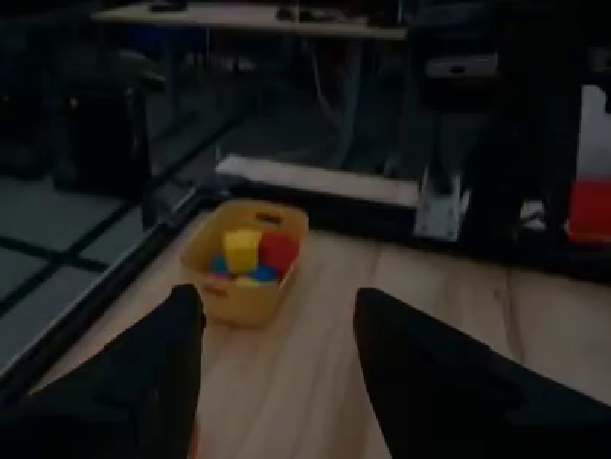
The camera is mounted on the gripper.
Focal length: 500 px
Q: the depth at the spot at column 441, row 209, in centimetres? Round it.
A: 66 cm
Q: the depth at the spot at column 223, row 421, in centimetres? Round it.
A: 39 cm
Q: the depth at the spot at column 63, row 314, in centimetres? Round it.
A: 45 cm
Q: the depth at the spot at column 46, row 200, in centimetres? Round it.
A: 240 cm
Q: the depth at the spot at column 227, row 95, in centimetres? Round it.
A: 373 cm
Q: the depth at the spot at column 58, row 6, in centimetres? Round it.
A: 324 cm
